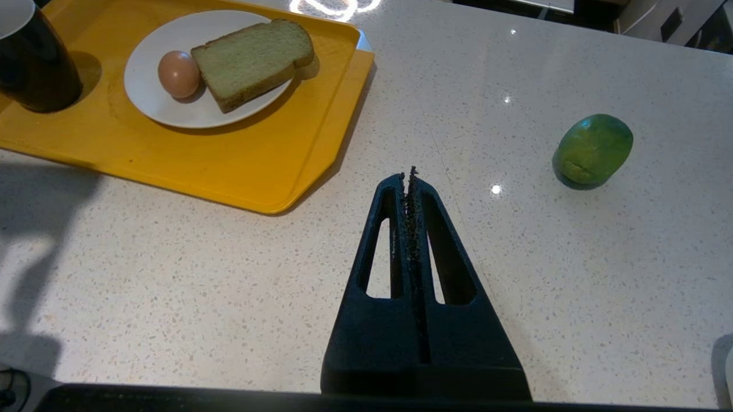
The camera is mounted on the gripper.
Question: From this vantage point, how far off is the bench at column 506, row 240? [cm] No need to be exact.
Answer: 35 centimeters.

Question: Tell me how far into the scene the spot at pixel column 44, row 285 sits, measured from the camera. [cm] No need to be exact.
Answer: 32 centimeters.

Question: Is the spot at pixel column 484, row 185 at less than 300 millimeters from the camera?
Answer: No.

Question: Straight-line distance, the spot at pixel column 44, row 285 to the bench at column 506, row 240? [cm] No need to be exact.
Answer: 42 centimeters.

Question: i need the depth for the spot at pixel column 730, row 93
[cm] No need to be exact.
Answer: 46 centimeters.

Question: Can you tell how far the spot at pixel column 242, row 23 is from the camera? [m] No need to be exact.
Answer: 0.47 meters.

